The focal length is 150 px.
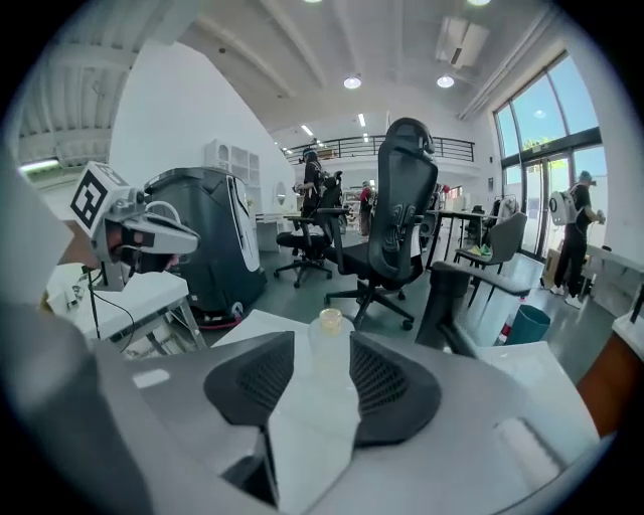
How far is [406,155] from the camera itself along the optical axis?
1.712ft

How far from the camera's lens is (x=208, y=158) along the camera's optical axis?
1.576 metres

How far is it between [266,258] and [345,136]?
17.345 ft

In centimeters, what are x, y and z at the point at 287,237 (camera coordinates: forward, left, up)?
(142.1, 34.0, 19.3)

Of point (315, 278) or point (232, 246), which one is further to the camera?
point (315, 278)

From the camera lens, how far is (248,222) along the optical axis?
111.1 centimetres

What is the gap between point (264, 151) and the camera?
8.318 ft

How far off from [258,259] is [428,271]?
1.973m

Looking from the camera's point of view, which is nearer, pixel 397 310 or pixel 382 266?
pixel 382 266

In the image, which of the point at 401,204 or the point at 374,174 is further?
the point at 374,174

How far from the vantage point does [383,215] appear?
2.061 ft

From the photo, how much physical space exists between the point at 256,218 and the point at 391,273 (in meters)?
2.019

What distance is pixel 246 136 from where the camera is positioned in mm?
2051

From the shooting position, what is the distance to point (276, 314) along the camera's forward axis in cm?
105.0

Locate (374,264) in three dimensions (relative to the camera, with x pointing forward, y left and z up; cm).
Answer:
(67.6, -24.3, -2.9)

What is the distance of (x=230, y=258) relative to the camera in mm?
906

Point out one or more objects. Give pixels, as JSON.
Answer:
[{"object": "bottle", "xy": [330, 323]}]

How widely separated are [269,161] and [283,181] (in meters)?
0.688
